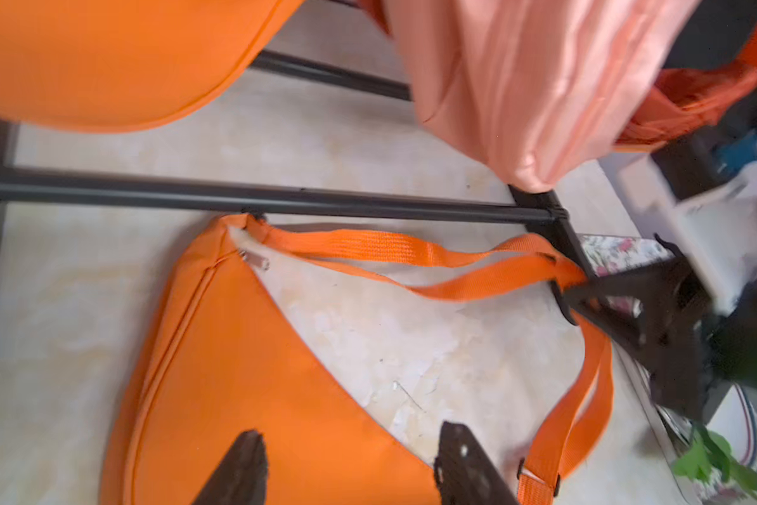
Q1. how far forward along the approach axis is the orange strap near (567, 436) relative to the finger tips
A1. 0.194 m

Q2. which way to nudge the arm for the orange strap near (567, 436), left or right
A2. right

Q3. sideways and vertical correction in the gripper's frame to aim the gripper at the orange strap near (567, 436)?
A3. right: 0.198 m, down: 0.248 m

